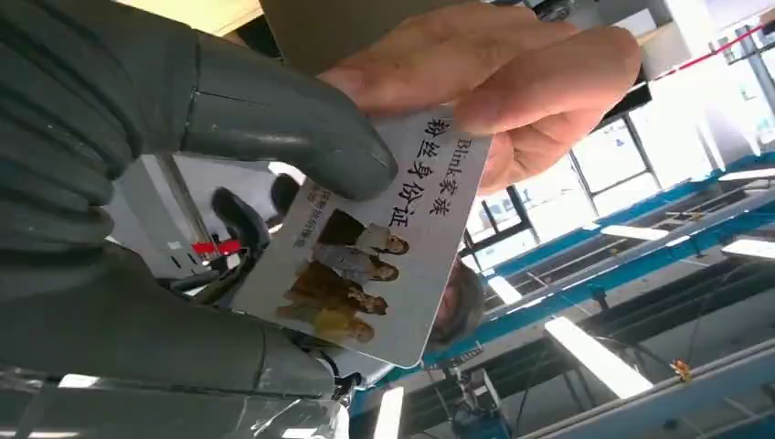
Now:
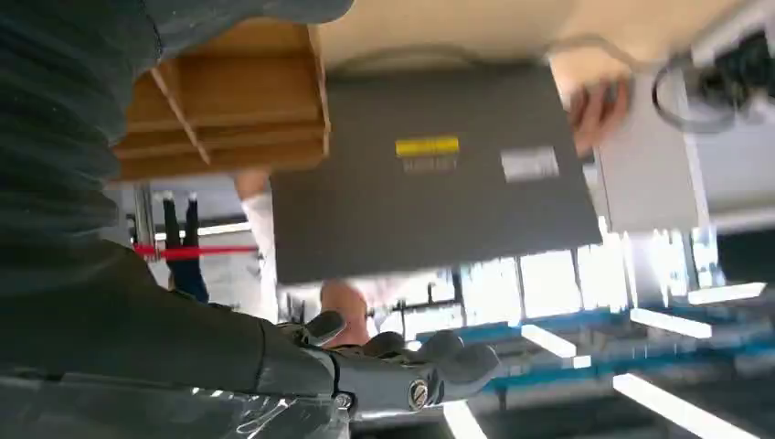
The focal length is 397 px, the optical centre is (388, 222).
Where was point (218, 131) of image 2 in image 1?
out of view
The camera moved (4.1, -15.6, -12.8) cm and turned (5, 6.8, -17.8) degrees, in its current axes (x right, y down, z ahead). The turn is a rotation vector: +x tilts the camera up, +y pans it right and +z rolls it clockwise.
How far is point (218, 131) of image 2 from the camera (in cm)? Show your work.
In image 1: out of view, so can't triangulate
Estimated depth: about 30.1 cm
